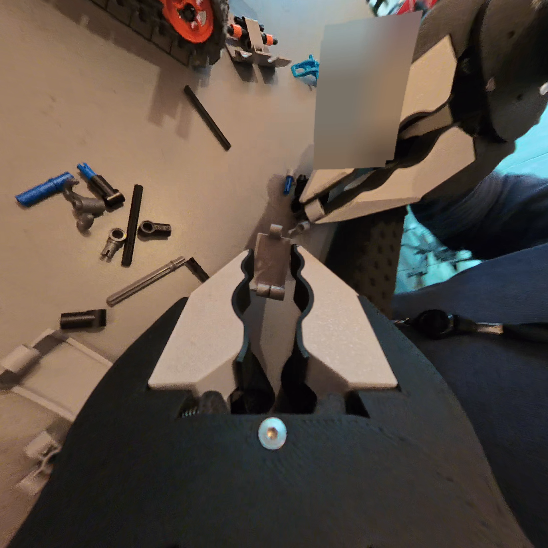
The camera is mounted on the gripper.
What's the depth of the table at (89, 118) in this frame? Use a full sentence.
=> Along the camera's viewing axis, the table at (89, 118) is 12.5 centimeters out.
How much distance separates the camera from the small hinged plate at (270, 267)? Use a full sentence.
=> The small hinged plate at (270, 267) lies at roughly 14.3 centimeters from the camera.
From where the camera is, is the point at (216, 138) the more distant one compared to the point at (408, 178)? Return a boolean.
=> True
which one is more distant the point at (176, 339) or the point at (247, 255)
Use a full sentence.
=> Between the point at (176, 339) and the point at (247, 255), the one lying at greater depth is the point at (247, 255).
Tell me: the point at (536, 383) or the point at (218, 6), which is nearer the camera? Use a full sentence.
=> Of the point at (536, 383) and the point at (218, 6), the camera is closer to the point at (218, 6).
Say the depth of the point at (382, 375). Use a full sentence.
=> The point at (382, 375) has a depth from the camera of 6.5 centimeters.
